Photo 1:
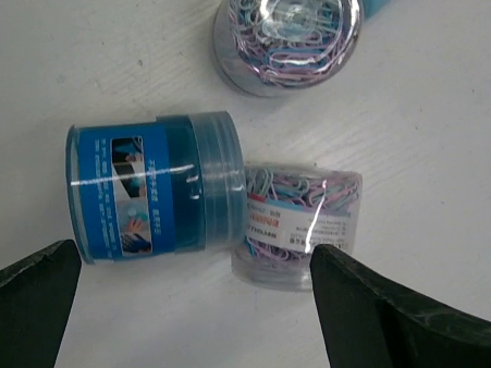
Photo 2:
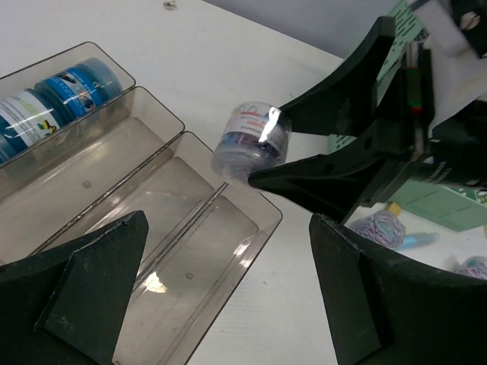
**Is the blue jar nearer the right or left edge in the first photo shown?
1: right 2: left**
2

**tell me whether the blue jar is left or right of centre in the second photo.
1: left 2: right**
1

